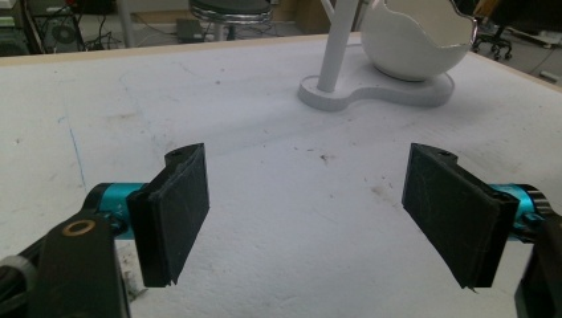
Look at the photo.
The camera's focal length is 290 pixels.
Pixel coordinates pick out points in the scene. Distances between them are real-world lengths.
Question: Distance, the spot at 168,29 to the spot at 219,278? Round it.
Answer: 2.43 m

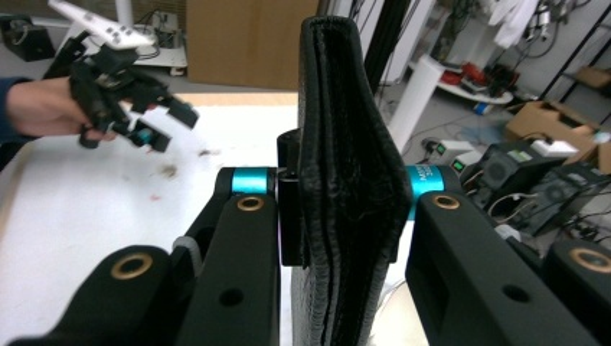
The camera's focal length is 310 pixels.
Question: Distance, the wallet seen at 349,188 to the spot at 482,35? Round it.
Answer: 3.25 m

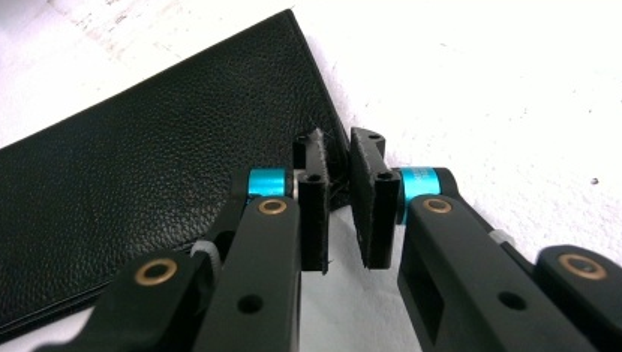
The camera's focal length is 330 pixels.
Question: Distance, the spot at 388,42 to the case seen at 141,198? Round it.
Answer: 0.12 m

